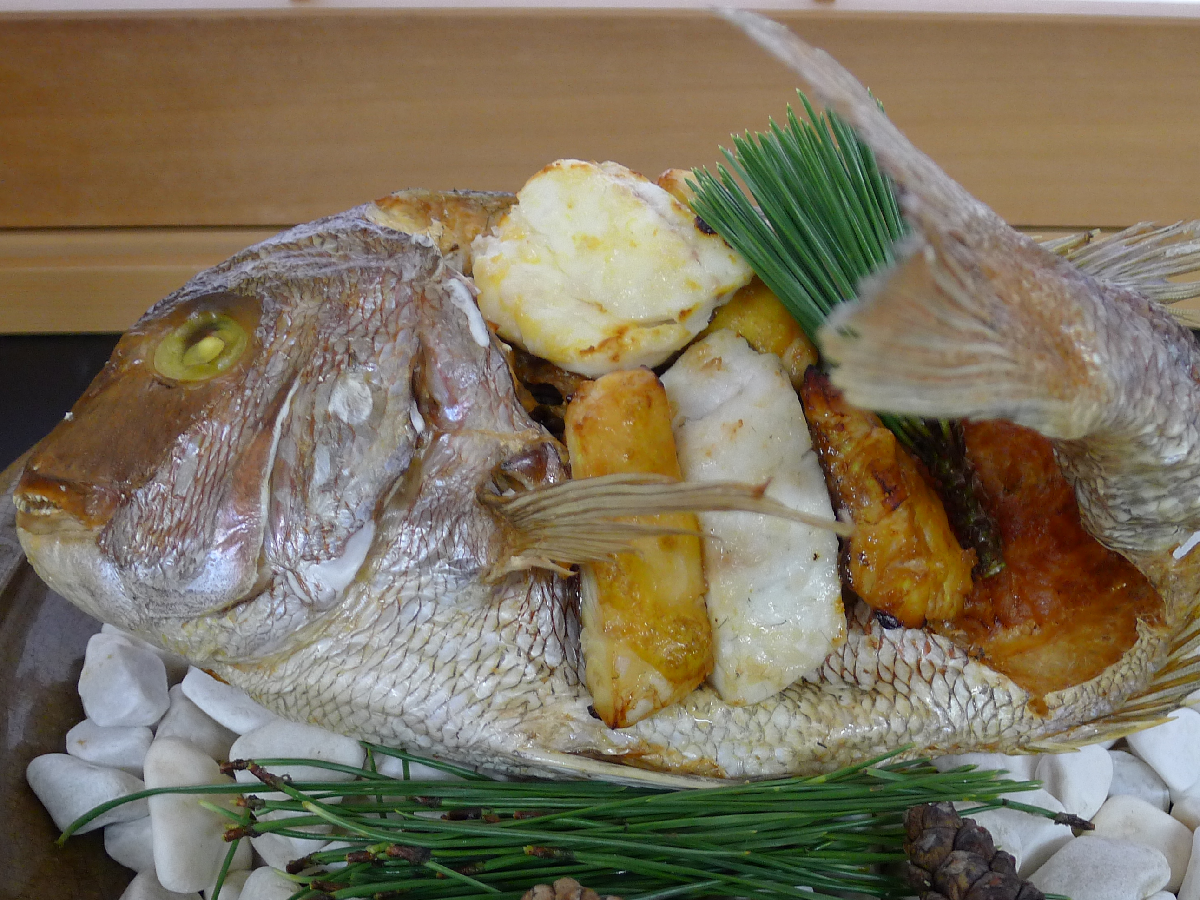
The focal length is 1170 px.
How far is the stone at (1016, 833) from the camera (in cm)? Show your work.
Opposite edges: (1006, 793), (1055, 852)
Physical size ~ 1.7 cm
Apparent size = sqrt((1055 - 1006)**2 + (852 - 793)**2) = 77 px
Distance = focal length * physical size / apparent size = 1170 * 1.7 / 77 = 25.8 cm
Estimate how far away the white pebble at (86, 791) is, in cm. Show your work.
Opposite edges: (29, 784), (144, 784)
Physical size ~ 2.5 cm
Apparent size = 144 - 29 = 115 px
Distance = focal length * physical size / apparent size = 1170 * 2.5 / 115 = 25.4 cm
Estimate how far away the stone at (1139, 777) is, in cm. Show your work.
Opposite edges: (1110, 750), (1167, 811)
Physical size ~ 2.0 cm
Apparent size = sqrt((1167 - 1110)**2 + (811 - 750)**2) = 83 px
Distance = focal length * physical size / apparent size = 1170 * 2.0 / 83 = 28.2 cm
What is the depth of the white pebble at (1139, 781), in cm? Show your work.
Opposite edges: (1109, 751), (1169, 810)
Physical size ~ 2.0 cm
Apparent size = sqrt((1169 - 1109)**2 + (810 - 751)**2) = 84 px
Distance = focal length * physical size / apparent size = 1170 * 2.0 / 84 = 27.9 cm
